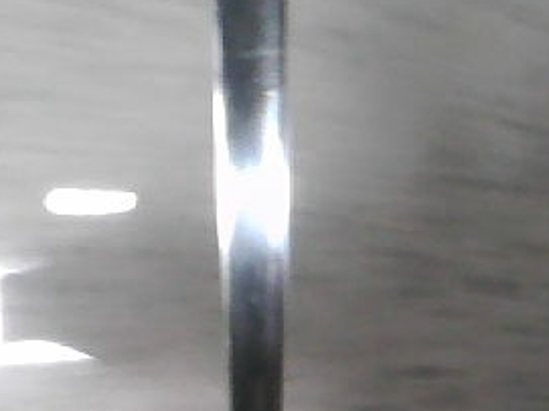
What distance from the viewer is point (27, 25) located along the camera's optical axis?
15.6 cm

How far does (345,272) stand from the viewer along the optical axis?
0.162 m

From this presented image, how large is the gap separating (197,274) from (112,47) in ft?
0.125

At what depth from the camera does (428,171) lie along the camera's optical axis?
0.522 ft

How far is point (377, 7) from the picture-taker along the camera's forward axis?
0.155 m

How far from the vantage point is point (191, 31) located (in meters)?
0.156

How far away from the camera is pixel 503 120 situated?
158 millimetres

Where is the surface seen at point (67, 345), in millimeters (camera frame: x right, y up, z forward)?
(-34, -23, 163)

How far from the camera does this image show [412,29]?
15.6cm

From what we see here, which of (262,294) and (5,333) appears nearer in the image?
(262,294)

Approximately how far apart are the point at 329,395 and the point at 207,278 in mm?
28

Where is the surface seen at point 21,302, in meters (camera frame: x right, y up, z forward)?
(-0.042, -0.016, 0.162)

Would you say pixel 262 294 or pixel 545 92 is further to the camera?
pixel 545 92

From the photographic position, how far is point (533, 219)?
0.160m

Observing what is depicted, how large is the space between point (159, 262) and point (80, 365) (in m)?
0.022

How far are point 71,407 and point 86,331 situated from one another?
0.014 metres

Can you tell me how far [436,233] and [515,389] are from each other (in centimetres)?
3.0

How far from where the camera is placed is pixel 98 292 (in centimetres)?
16.2

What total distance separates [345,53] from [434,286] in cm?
4.0

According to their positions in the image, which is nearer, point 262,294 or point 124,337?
point 262,294

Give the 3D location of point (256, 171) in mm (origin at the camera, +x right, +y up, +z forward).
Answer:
(-1, 3, 81)
